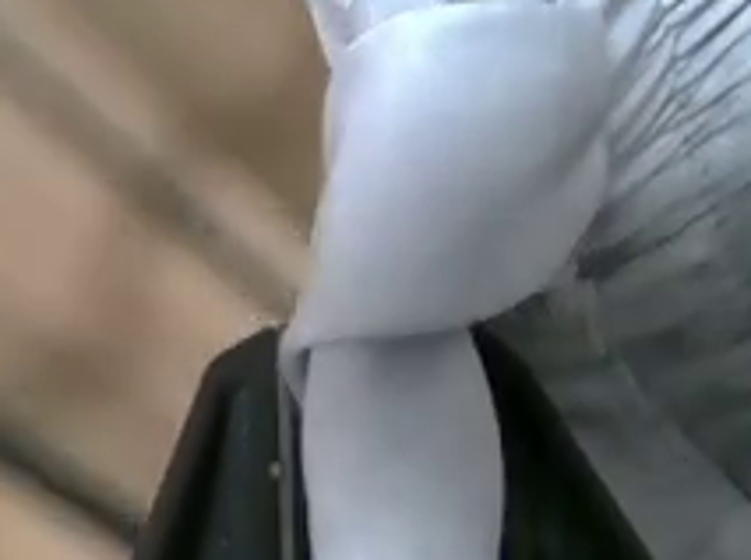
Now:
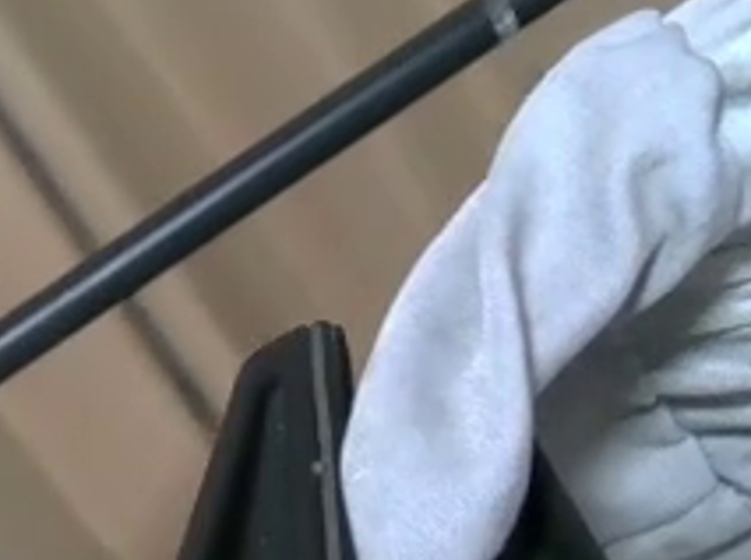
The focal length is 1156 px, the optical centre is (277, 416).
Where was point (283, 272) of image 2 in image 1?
out of view
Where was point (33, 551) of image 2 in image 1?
out of view
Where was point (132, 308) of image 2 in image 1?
out of view
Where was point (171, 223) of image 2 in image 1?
out of view
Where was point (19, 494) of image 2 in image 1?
out of view
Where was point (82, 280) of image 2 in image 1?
out of view
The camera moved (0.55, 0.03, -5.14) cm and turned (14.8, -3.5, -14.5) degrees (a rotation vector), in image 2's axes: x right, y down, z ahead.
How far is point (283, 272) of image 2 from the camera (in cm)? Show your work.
Same point in image 1: out of view, so can't triangulate
Estimated depth ≈ 76.1 cm
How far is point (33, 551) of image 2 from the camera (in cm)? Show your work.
Same point in image 1: out of view, so can't triangulate
Estimated depth ≈ 78.7 cm
